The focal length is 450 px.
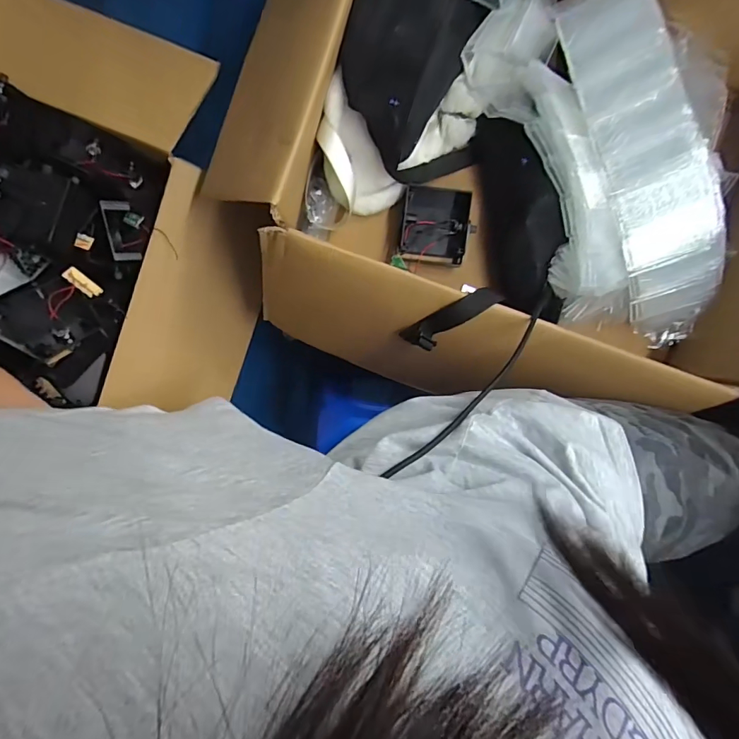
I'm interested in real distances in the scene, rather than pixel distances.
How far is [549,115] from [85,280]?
0.600m

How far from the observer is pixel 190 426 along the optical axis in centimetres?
28.1

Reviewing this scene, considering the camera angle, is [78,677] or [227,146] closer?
[78,677]

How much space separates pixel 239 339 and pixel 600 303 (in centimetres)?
52.1

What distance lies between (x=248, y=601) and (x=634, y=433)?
1.326 ft

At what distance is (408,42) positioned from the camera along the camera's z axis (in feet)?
1.606

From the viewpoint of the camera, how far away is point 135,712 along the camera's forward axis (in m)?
0.104

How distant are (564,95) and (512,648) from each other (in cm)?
57.2

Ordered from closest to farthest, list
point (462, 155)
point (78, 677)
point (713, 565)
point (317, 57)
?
point (78, 677) < point (317, 57) < point (462, 155) < point (713, 565)

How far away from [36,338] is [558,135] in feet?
2.281

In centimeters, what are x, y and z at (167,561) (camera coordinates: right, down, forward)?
(-6.8, 6.5, 15.2)

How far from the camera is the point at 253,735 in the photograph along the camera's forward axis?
10.8cm

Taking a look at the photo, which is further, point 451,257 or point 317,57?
point 451,257

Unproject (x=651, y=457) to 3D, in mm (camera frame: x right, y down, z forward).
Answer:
(268, 83, 428)

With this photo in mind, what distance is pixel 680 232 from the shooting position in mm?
524

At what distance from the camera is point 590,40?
1.624 feet

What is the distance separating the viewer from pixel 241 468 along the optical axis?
234 mm

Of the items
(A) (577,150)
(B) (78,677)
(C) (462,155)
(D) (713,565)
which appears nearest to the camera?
(B) (78,677)

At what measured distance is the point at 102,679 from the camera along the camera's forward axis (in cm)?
10.9

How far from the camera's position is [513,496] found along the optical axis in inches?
13.45

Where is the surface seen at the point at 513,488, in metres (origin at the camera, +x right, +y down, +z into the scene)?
(0.113, 0.093, 0.351)

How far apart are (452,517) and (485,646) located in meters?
0.065
